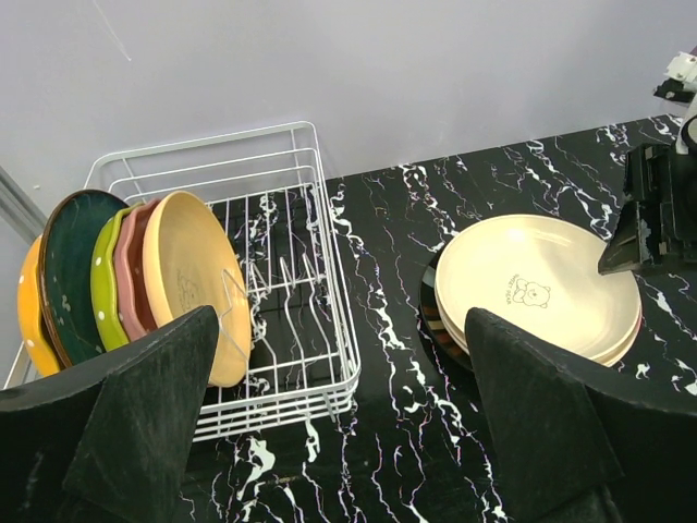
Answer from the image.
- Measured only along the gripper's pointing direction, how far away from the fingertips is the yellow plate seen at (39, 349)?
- 8.0 centimeters
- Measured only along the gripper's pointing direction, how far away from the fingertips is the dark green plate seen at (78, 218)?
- 19.2 centimeters
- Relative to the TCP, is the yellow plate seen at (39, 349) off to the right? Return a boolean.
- False
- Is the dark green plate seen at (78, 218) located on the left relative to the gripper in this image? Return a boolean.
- True
